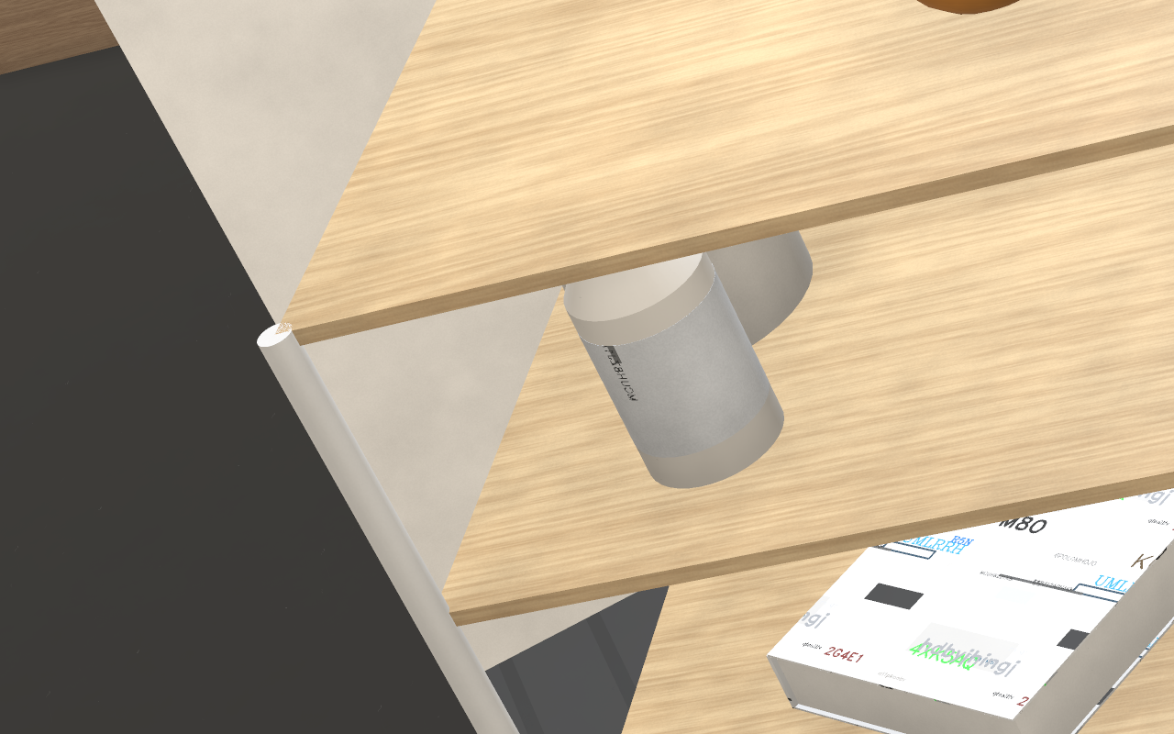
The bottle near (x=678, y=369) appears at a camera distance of 1.39 m.
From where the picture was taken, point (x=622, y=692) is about 1.82 m away.
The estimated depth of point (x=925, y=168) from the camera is 1.26 m.
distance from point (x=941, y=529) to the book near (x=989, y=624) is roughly 0.12 m
